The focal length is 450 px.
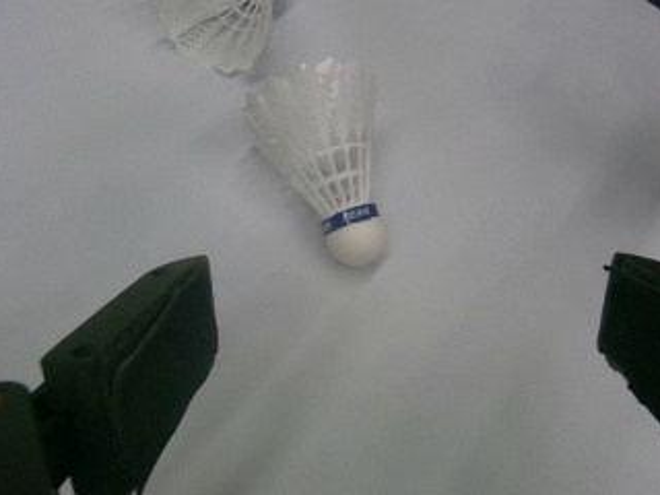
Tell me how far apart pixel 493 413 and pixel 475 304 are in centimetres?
4.9

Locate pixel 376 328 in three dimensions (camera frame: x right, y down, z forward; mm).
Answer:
(20, 35, 193)

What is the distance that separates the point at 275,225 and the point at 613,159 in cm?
21.3

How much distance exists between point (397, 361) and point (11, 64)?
0.23 meters

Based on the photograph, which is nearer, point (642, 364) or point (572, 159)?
point (642, 364)

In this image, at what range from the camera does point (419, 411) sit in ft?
0.59

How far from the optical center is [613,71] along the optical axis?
11.92 inches

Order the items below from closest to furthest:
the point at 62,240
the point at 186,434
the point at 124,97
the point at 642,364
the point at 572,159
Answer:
the point at 642,364 < the point at 186,434 < the point at 62,240 < the point at 124,97 < the point at 572,159

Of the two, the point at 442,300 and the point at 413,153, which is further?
the point at 413,153

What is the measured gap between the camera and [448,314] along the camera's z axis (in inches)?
7.92

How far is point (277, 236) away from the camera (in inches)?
8.05

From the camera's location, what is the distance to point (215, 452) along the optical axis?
0.16m

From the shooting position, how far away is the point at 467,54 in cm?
28.4

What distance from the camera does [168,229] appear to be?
197 millimetres

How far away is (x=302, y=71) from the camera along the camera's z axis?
0.18 meters

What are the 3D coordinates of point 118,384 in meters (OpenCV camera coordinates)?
(-0.030, 0.019, 0.065)

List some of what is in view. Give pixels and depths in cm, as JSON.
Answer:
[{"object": "shuttlecock", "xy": [331, 155], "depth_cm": 18.4}]

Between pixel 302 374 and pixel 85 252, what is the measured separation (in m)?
0.10
